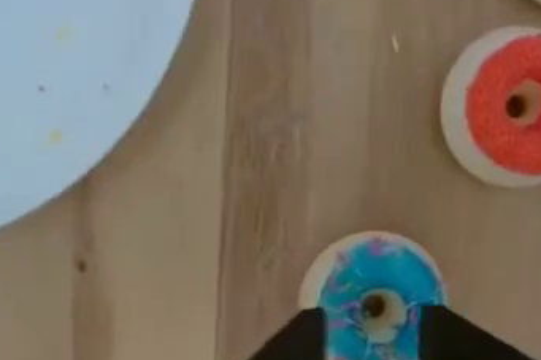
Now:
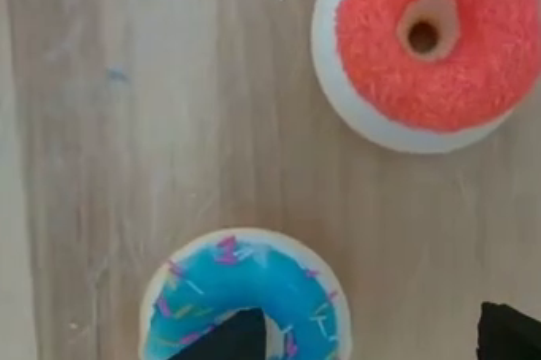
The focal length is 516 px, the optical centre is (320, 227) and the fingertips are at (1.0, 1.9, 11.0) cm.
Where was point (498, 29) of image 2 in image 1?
out of view
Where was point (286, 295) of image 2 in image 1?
[414, 281]
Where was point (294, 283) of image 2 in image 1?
[419, 272]
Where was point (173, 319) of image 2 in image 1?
[338, 292]
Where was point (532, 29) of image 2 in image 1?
out of view
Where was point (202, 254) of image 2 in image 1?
[361, 248]
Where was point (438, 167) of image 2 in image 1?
[514, 195]
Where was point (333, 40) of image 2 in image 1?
[463, 109]
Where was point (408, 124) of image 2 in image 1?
[508, 168]
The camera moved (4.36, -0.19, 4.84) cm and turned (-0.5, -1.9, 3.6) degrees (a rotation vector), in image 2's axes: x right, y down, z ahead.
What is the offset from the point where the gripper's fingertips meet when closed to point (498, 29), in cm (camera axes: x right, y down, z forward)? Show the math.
In image 1: out of view, so can't triangulate
Depth ≈ 10.6 cm
Right of the camera = (x - centre x) · depth / focal length = (498 - 320) · 10.6 / 516 = 3.7 cm
Down from the camera = (y - centre y) · depth / focal length = (29 - 227) · 10.6 / 516 = -4.1 cm
From the fingertips = (right, down, depth) - fingertips = (3.7, -4.1, 10.6) - (1.0, 1.9, 11.0) = (2.7, -6.0, -0.4) cm
If I closed now, would that point be between the fingertips? no
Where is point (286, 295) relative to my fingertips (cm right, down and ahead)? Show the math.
In image 1: (414, 281)
Lens distortion: small
With the camera's turn undone = (414, 281) rotated by (0.5, 1.9, -3.6) degrees = (435, 270)
Parallax in x = 435 - 286 = 149 px
Pixels from centre = 435 - 320 = 115 px
Depth = (focal length · move right - pixels from centre · move ahead) / parallax = (516 · 4.36 - 115 · 4.84) / 149 = (2249.76 - 556.6) / 149 = 1693.16 / 149 = 11.4 cm
Right of the camera = (x - centre x) · depth / focal length = (286 - 320) · 11.4 / 516 = -0.8 cm
Down from the camera = (y - centre y) · depth / focal length = (295 - 227) · 11.4 / 516 = 1.5 cm
From the fingertips = (right, down, depth) - fingertips = (-0.8, 1.5, 11.4) - (1.0, 1.9, 11.0) = (-1.8, -0.4, 0.4) cm
If I closed now, would that point be between the fingertips? yes
